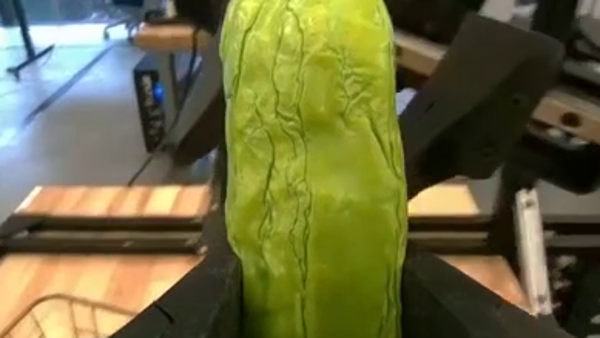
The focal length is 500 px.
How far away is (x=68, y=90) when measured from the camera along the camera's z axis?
153.04 inches

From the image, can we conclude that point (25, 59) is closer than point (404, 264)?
No

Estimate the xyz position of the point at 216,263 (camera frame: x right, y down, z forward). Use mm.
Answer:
(-16, 17, 91)

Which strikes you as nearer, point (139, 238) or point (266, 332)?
point (266, 332)

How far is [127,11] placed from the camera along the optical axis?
182.12 inches

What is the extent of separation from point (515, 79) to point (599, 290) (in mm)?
715

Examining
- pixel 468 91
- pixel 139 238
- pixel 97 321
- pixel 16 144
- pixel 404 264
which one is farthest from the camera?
pixel 16 144

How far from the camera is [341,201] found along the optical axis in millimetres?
91

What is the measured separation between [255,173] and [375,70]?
30 mm

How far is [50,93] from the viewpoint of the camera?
12.502 feet

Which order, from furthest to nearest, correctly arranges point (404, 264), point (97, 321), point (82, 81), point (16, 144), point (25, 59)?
1. point (25, 59)
2. point (82, 81)
3. point (16, 144)
4. point (97, 321)
5. point (404, 264)

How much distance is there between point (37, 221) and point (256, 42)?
0.785 m

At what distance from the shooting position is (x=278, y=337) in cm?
9.1

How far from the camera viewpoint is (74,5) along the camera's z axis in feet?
15.084

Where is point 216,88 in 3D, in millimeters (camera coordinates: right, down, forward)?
(-27, -25, 157)

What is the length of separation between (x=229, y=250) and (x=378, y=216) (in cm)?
2.9

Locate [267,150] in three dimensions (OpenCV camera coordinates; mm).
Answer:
(-6, -3, 94)

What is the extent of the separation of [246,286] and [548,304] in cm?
63.5

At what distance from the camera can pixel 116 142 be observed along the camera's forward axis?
3.027 meters

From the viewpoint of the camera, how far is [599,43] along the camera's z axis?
0.516 feet

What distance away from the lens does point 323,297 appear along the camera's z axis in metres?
0.090

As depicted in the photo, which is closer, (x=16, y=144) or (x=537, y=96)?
(x=537, y=96)
